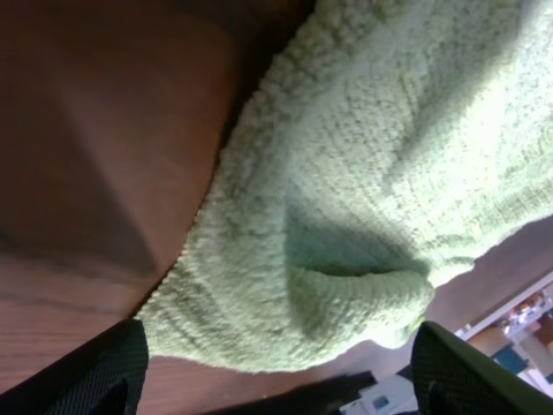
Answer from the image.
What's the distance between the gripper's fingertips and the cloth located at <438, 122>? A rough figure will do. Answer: 3 inches.
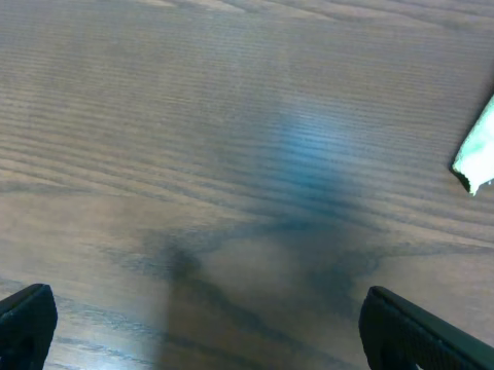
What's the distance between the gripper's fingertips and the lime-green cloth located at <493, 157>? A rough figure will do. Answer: 9 inches.
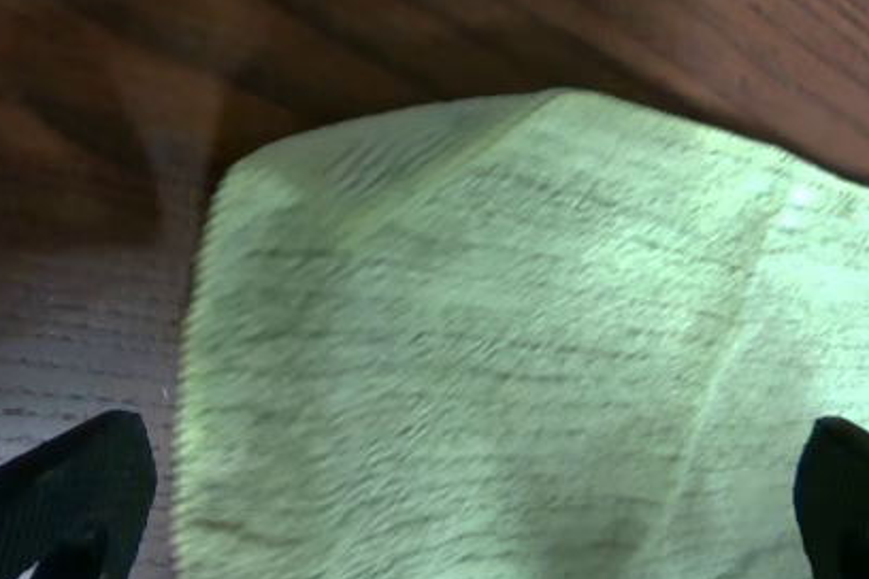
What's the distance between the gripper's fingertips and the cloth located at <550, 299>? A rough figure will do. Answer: 3 inches.
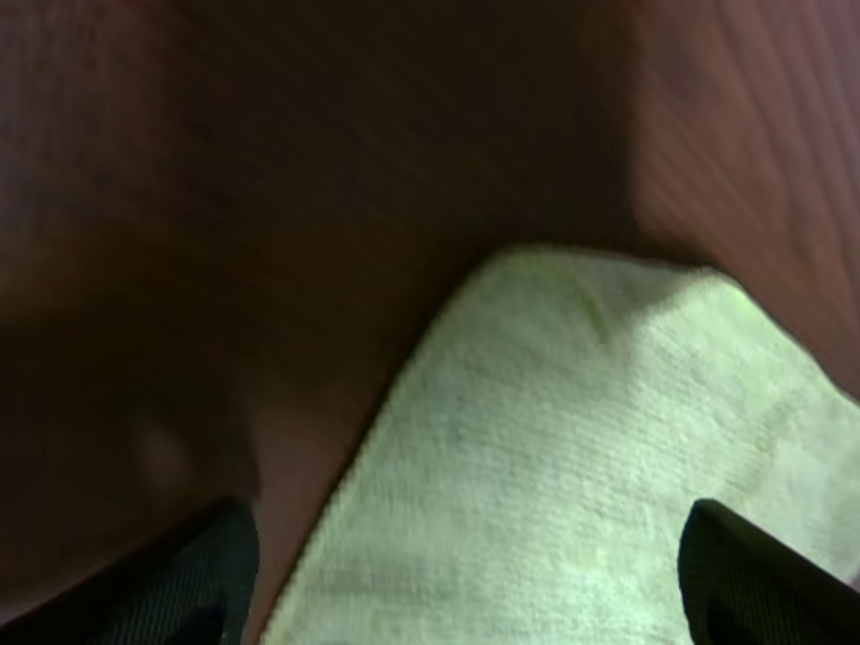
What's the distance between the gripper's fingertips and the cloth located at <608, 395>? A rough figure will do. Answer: 3 inches.
